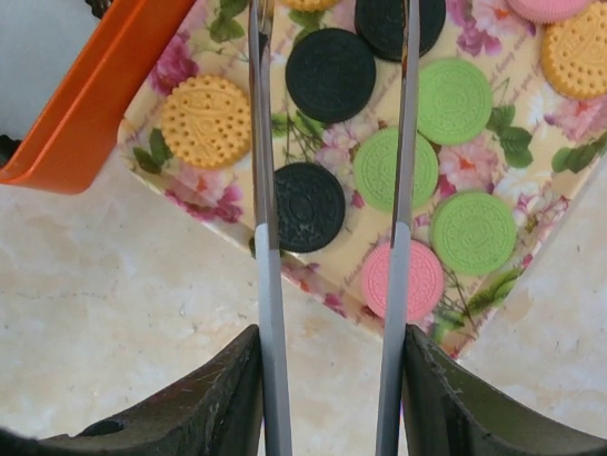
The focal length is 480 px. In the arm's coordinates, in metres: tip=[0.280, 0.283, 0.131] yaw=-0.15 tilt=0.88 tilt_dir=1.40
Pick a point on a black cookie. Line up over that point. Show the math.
Black cookie: pixel (329, 66)
Spot straight below the gripper: (335, 312)
Gap right in the image: about -0.004 m
Gap up in the image: about 0.125 m
Image right, in the arm's axes = (cos(yaw), sin(yaw)) = (cos(-0.15), sin(-0.15)) = (0.989, -0.149)
Image up, in the arm's axes = (-sin(yaw), cos(yaw)) = (0.149, 0.989)
Move = gap right * image right + gap up * image up = -0.004 * (0.989, -0.149) + 0.125 * (0.149, 0.989) = (0.015, 0.124) m
New position = tip + move = (0.280, 0.283) + (0.015, 0.124) = (0.295, 0.407) m
Length of the move = sqrt(0.015^2 + 0.124^2) = 0.125 m
Lined up before the move (within 0.02 m)? 0.125 >= 0.02, so no
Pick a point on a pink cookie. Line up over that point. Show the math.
Pink cookie: pixel (425, 283)
Spot straight below the gripper: (335, 312)
Gap right in the image: about 0.047 m
Gap up in the image: about 0.015 m
Image right, in the arm's axes = (cos(yaw), sin(yaw)) = (cos(-0.15), sin(-0.15)) = (0.989, -0.149)
Image up, in the arm's axes = (-sin(yaw), cos(yaw)) = (0.149, 0.989)
Move = gap right * image right + gap up * image up = 0.047 * (0.989, -0.149) + 0.015 * (0.149, 0.989) = (0.049, 0.008) m
New position = tip + move = (0.280, 0.283) + (0.049, 0.008) = (0.329, 0.291) m
Length of the move = sqrt(0.049^2 + 0.008^2) = 0.050 m
Lined up before the move (within 0.02 m)? 0.050 >= 0.02, so no
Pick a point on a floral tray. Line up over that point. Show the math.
Floral tray: pixel (526, 161)
Spot straight below the gripper: (335, 312)
Gap right in the image: about 0.103 m
Gap up in the image: about 0.080 m
Image right, in the arm's axes = (cos(yaw), sin(yaw)) = (cos(-0.15), sin(-0.15)) = (0.989, -0.149)
Image up, in the arm's axes = (-sin(yaw), cos(yaw)) = (0.149, 0.989)
Move = gap right * image right + gap up * image up = 0.103 * (0.989, -0.149) + 0.080 * (0.149, 0.989) = (0.114, 0.064) m
New position = tip + move = (0.280, 0.283) + (0.114, 0.064) = (0.394, 0.347) m
Length of the move = sqrt(0.114^2 + 0.064^2) = 0.131 m
Lined up before the move (within 0.02 m)? 0.131 >= 0.02, so no
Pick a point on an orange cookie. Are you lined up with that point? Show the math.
Orange cookie: pixel (588, 41)
Spot straight below the gripper: (335, 312)
Gap right in the image: about 0.130 m
Gap up in the image: about 0.139 m
Image right, in the arm's axes = (cos(yaw), sin(yaw)) = (cos(-0.15), sin(-0.15)) = (0.989, -0.149)
Image up, in the arm's axes = (-sin(yaw), cos(yaw)) = (0.149, 0.989)
Move = gap right * image right + gap up * image up = 0.130 * (0.989, -0.149) + 0.139 * (0.149, 0.989) = (0.149, 0.118) m
New position = tip + move = (0.280, 0.283) + (0.149, 0.118) = (0.429, 0.401) m
Length of the move = sqrt(0.149^2 + 0.118^2) = 0.190 m
Lined up (within 0.02 m)? 0.190 >= 0.02, so no
